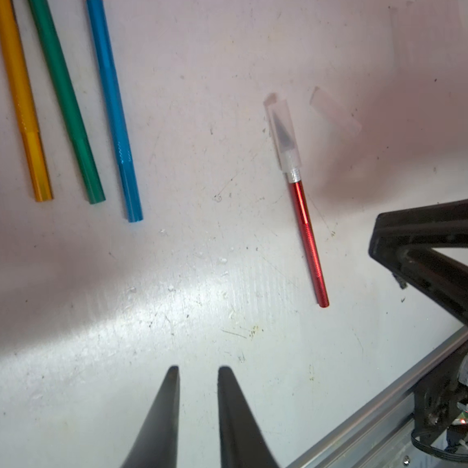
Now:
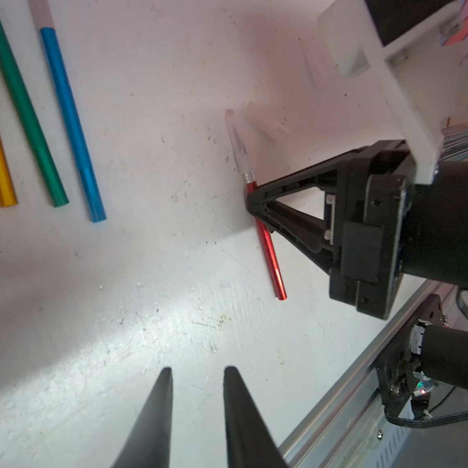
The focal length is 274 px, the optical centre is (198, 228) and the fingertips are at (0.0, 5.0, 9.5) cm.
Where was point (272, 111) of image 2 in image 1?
[341, 100]
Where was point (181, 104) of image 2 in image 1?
[236, 89]
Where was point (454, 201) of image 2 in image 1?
out of view
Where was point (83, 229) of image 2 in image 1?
[118, 228]
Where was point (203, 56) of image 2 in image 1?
[268, 29]
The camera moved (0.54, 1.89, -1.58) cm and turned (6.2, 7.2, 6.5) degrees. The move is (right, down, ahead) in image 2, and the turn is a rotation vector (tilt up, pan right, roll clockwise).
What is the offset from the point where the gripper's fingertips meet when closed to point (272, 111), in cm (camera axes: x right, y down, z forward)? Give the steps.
In image 1: (341, 100)
Lens distortion: small, but non-square pixels can throw off triangulation
Estimated depth ≈ 23.2 cm
Right of the camera ≈ 6.3 cm
Down from the camera ≈ -9.3 cm
From the fingertips = (right, down, depth) - fingertips = (6.3, -9.3, 23.2) - (0.0, 5.0, 9.5) = (6.3, -14.3, 13.7) cm
Would closing now pinch that exact spot? no
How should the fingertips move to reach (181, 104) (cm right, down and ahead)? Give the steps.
In image 1: (236, 89)
Lens distortion: small
Corrected for the turn = (236, 89) rotated by (-6.2, -7.2, -6.5) degrees = (187, 124)
Shift in y = 124 - 104 = 20 px
Pixels from centre = 124 - 228 = -104 px
Depth = (focal length · move down - pixels from centre · move ahead) / shift = (274 · 1.89 - (-104) · (-1.58)) / 20 = (517.86 - 164.32) / 20 = 353.54 / 20 = 17.7 cm
Right of the camera ≈ -1.1 cm
Down from the camera ≈ -7.5 cm
From the fingertips = (right, down, depth) - fingertips = (-1.1, -7.5, 17.7) - (0.0, 5.0, 9.5) = (-1.1, -12.5, 8.2) cm
Would closing now pinch that exact spot? no
